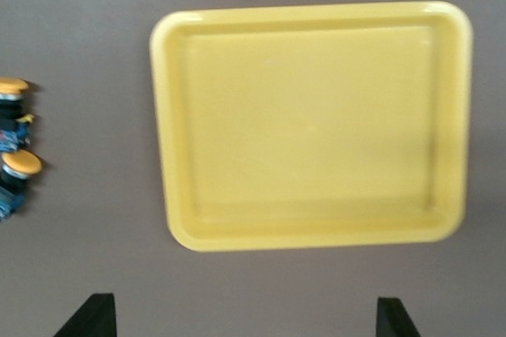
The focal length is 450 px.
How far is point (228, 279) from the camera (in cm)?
54.6
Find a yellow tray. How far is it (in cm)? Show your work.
Pixel: (314, 122)
Edge pixels: (160, 132), (467, 119)
Apparent size = sqrt((467 - 160)**2 + (132 - 119)**2) = 307 px
Real size ~ 33.2 cm
Distance = focal length * real size / apparent size = 450 * 33.2 / 307 = 48.7 cm
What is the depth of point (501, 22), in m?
0.483
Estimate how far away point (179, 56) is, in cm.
48.6
